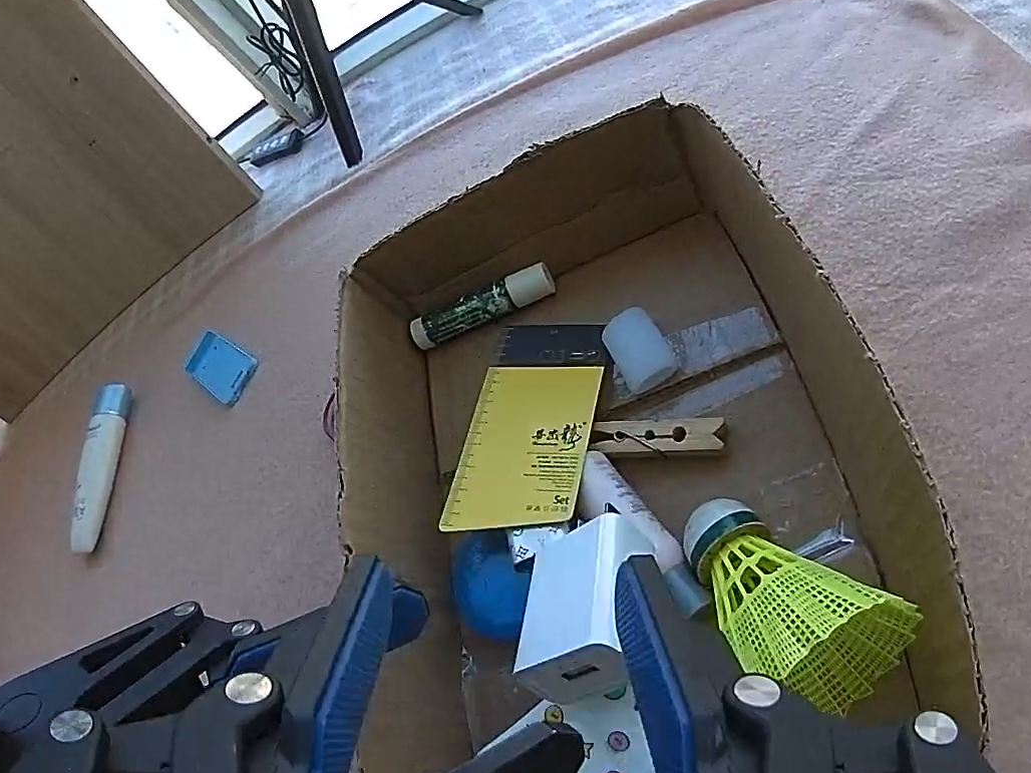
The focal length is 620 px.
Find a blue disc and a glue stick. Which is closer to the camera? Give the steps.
Blue disc: pixel (483, 587), depth ~ 21.8 cm
Glue stick: pixel (483, 306), depth ~ 27.7 cm
Depths: 21.8 < 27.7
Closer to the camera: blue disc
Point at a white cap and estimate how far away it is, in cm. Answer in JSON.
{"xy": [641, 349], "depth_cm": 22.9}
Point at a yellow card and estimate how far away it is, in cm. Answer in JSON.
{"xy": [529, 454], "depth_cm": 22.7}
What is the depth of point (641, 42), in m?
0.34
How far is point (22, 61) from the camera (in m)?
0.34
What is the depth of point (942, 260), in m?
0.20
